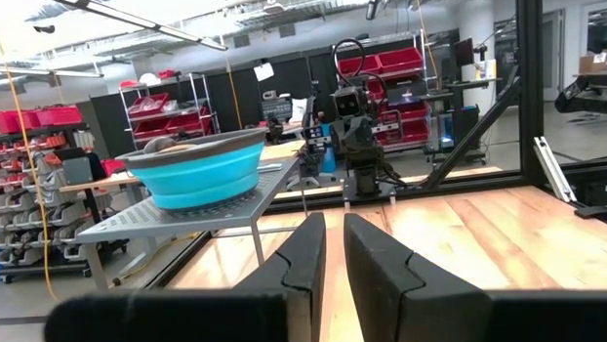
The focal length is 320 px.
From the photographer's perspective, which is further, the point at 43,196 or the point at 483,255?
the point at 43,196

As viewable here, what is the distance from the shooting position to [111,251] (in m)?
2.885

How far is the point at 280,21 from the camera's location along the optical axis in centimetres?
466.4

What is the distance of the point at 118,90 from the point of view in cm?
497.5

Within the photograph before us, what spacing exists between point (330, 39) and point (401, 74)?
1.197 metres

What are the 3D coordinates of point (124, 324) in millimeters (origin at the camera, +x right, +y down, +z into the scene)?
(-20, 17, 34)

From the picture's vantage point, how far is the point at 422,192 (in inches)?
29.05

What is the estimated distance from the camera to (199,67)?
16.025ft

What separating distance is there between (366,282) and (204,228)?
0.308 m

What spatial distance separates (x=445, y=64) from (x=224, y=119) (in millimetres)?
3319

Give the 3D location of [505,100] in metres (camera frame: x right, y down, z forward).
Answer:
(0.432, -0.152, 0.671)

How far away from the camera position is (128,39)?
466.5 cm

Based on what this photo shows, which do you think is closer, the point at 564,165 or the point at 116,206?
the point at 564,165

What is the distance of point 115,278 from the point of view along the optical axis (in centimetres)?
239.1

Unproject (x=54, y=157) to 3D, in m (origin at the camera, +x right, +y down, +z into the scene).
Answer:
(-1.919, -0.101, 2.426)

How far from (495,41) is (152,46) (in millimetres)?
4774

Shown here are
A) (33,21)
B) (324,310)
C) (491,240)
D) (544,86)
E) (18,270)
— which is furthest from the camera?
(33,21)

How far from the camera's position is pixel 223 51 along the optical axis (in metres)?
4.775

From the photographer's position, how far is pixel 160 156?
13.20 inches

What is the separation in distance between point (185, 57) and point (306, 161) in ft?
11.826

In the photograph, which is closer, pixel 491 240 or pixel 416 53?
pixel 491 240

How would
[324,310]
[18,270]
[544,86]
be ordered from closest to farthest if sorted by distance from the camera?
[324,310] < [544,86] < [18,270]

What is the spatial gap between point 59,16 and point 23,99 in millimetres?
1449
